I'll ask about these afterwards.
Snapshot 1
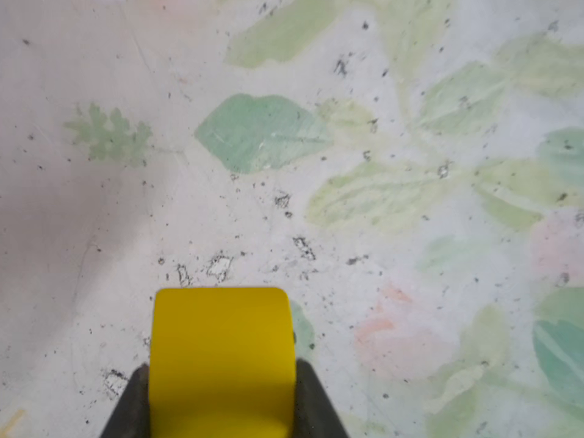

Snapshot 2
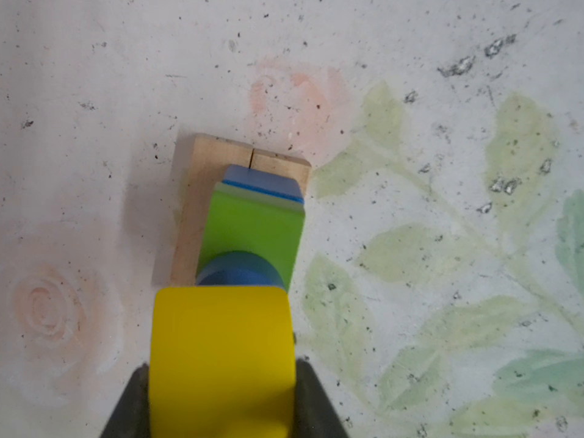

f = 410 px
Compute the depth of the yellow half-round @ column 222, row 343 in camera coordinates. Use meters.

0.087m

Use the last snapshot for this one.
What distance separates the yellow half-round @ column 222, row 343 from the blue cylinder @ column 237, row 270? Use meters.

0.034m

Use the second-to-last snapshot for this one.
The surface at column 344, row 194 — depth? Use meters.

0.176m

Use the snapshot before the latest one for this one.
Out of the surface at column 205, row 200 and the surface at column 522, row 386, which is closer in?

The surface at column 205, row 200

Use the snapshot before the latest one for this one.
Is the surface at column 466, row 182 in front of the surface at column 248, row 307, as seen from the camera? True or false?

False

